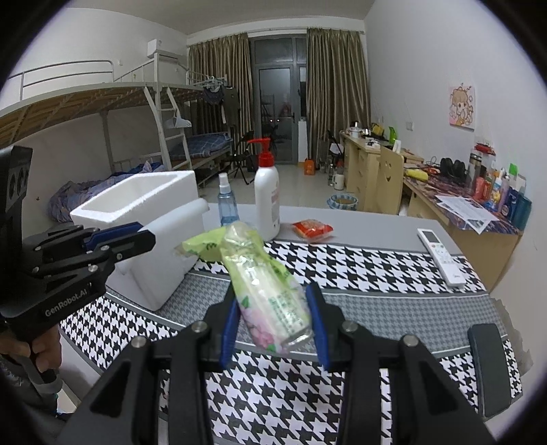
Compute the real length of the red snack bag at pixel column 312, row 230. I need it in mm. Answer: 80mm
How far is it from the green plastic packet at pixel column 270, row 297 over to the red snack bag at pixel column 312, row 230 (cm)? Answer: 33.1cm
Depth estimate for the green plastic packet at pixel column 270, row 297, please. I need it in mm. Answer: 95mm
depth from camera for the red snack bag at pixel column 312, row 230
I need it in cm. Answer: 41.4cm
